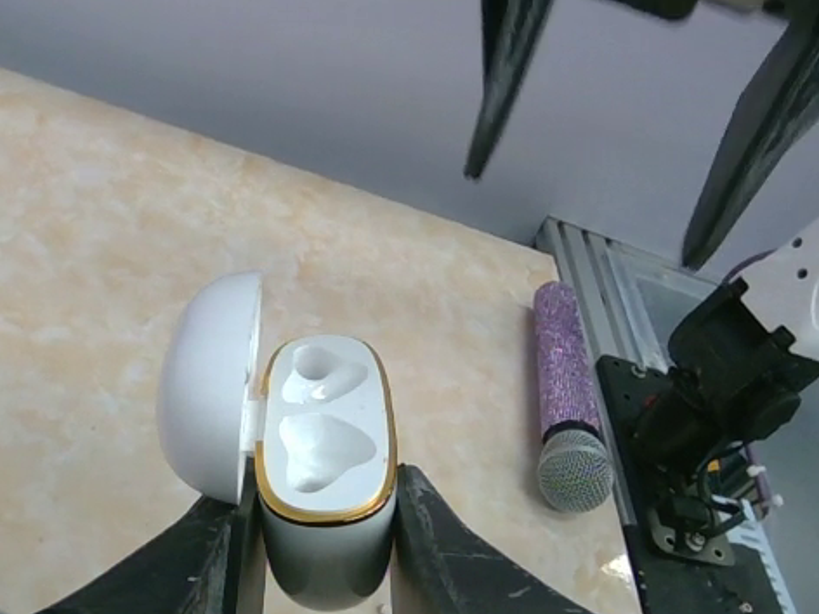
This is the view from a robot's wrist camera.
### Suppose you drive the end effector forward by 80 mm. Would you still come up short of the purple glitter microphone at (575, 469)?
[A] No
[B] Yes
[B] Yes

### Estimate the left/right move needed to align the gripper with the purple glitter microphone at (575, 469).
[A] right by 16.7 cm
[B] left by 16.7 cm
[A] right by 16.7 cm

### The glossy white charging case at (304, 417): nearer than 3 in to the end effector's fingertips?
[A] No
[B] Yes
[B] Yes

